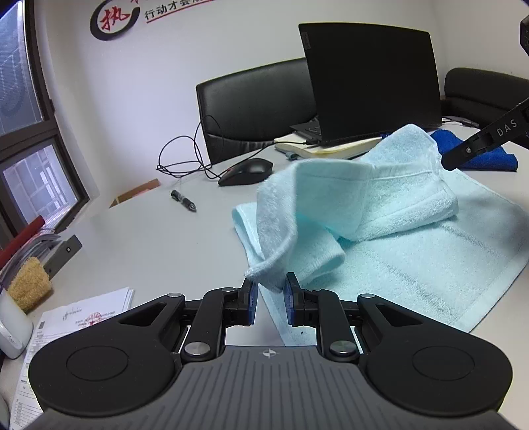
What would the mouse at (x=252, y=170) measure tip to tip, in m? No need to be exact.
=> 0.10 meters
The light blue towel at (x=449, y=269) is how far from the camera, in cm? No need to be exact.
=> 17 centimeters
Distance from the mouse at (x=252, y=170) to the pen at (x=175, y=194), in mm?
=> 169 millimeters
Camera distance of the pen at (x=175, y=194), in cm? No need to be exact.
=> 47 centimeters
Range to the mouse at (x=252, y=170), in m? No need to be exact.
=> 0.43 meters
